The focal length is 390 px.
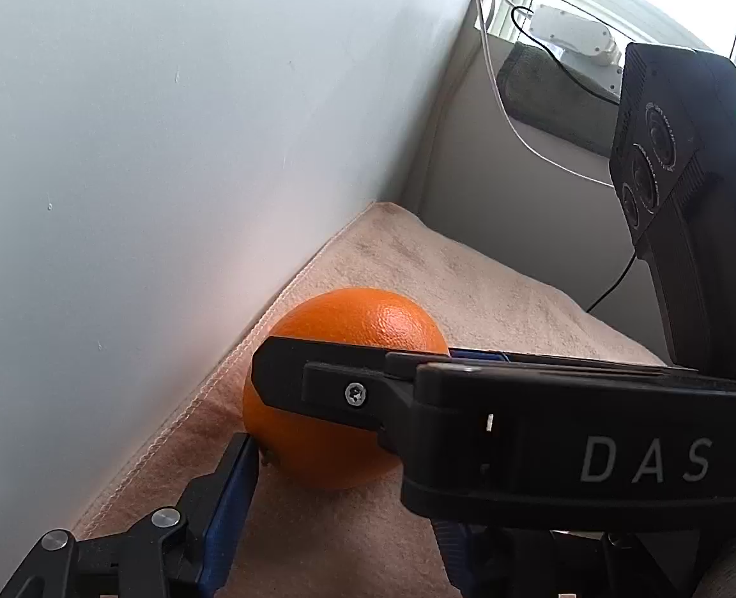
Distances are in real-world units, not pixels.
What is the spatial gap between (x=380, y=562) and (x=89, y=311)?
0.375 feet

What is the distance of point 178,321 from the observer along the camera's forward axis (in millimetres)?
104

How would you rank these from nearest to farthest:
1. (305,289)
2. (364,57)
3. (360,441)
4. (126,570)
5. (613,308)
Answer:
(126,570), (360,441), (364,57), (305,289), (613,308)

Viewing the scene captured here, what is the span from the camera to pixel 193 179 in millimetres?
83

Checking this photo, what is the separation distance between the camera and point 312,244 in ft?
0.68

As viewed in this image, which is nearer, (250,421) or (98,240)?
(98,240)

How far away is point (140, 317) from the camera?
0.09 meters

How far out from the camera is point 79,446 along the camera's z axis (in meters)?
0.07

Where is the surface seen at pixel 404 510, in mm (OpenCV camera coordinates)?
(14, 76, 128)

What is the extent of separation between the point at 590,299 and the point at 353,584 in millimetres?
430

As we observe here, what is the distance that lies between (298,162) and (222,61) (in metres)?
0.07

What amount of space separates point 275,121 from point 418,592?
0.514ft

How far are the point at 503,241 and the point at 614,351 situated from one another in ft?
0.67

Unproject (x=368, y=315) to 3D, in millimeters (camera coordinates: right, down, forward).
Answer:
(0, 5, 119)

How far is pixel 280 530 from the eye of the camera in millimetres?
108

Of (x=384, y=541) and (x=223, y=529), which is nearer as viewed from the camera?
(x=223, y=529)

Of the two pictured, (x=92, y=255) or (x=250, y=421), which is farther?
(x=250, y=421)

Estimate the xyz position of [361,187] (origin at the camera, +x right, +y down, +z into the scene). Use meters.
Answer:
(-0.003, -0.075, 0.256)

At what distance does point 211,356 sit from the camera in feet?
0.45

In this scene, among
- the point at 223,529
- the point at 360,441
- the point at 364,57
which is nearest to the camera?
the point at 223,529

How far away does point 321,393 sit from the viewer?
0.278 ft

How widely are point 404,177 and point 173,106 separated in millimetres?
365

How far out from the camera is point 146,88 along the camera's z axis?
0.06 meters
